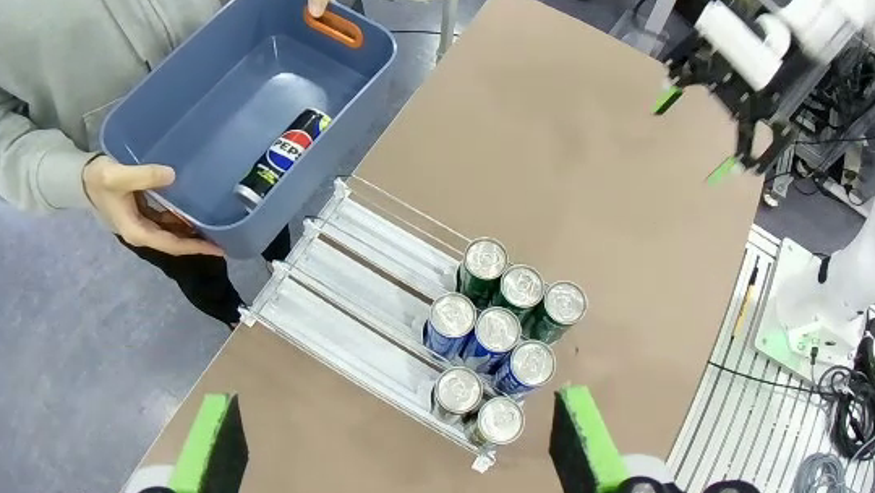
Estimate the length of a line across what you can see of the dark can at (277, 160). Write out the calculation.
Physical size ≈ 12.7 cm
Endpoints: (242, 200), (320, 113)
Apparent size = √((320 − 242)² + (200 − 113)²) = 117 px
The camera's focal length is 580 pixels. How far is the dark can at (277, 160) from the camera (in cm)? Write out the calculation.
Depth = focal length × physical size / apparent size = 580 × 12.7 / 117 = 63.0 cm
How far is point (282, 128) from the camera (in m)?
0.649
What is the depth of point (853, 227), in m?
1.814
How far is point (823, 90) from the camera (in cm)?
171.3
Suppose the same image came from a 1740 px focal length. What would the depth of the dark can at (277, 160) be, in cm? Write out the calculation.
Depth = focal length × physical size / apparent size = 1740 × 12.7 / 117 = 188.9 cm
